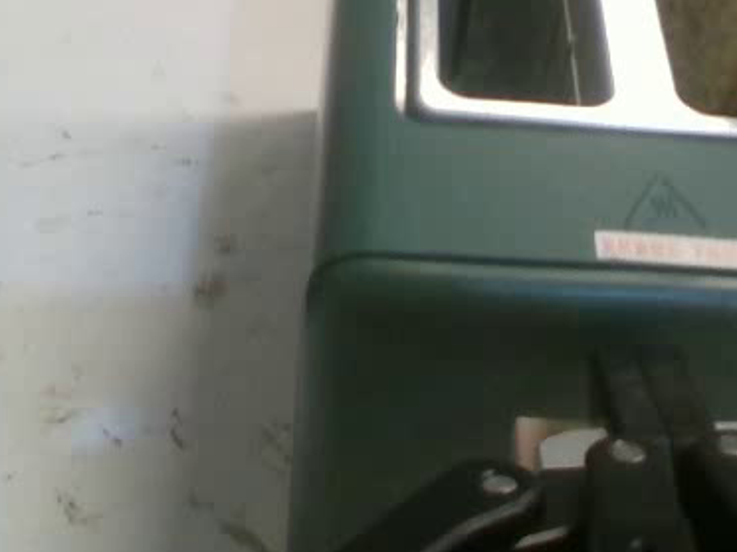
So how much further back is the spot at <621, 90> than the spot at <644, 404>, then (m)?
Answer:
0.075 metres
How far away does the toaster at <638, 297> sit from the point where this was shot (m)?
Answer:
0.202 metres
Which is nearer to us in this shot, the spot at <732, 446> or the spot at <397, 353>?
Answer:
The spot at <732, 446>
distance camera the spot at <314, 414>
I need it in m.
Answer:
0.229 metres
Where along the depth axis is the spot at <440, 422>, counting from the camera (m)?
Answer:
0.225 metres
